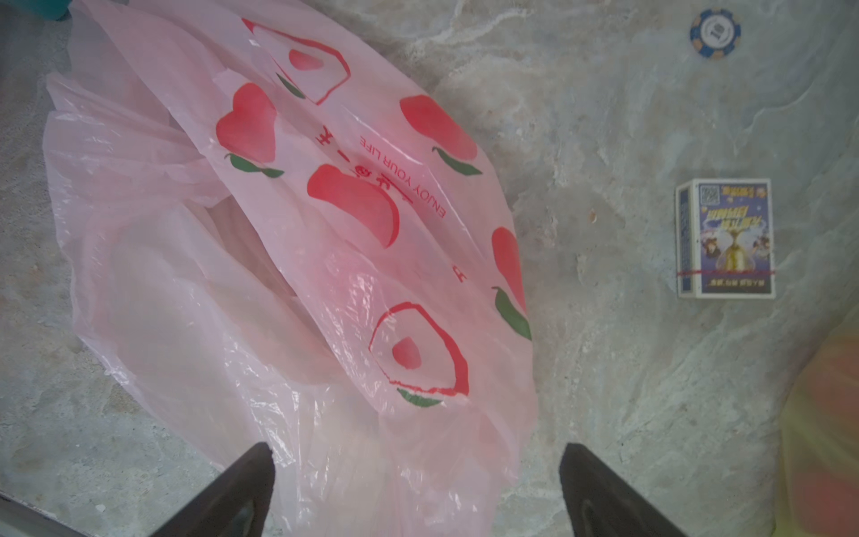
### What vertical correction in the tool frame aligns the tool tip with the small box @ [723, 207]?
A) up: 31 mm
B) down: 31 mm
A

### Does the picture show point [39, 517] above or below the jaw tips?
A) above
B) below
B

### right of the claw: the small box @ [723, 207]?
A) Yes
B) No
A

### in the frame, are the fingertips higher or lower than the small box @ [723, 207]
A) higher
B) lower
B

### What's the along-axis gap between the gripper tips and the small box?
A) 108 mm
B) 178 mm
B

